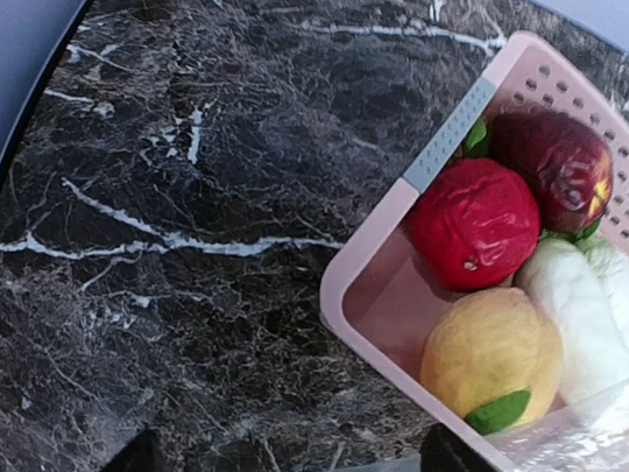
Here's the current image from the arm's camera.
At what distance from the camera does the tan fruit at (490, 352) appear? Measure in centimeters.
15.9 cm

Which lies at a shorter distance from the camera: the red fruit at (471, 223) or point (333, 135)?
the red fruit at (471, 223)

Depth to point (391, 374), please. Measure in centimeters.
14.2 cm

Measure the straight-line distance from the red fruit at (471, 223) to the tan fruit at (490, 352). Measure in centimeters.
6.0 cm

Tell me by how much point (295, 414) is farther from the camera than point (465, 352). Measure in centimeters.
4.4 cm

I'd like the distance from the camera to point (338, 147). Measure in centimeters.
25.1 cm

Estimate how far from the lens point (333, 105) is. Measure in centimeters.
25.9 cm

